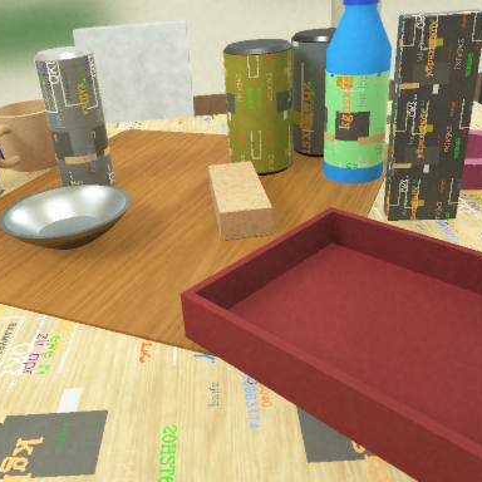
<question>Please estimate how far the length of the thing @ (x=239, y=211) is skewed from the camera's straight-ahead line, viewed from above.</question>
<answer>6 deg</answer>
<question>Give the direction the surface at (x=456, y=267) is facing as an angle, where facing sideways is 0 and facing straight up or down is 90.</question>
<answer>0 deg</answer>
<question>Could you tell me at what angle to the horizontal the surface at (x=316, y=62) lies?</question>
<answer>90 deg</answer>
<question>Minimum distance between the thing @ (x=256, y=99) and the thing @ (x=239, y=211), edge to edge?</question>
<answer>22 millimeters</answer>
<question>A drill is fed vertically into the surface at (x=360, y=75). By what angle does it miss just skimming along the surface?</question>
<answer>1 deg</answer>
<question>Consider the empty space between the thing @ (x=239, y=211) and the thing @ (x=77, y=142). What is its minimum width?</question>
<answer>101 millimeters</answer>
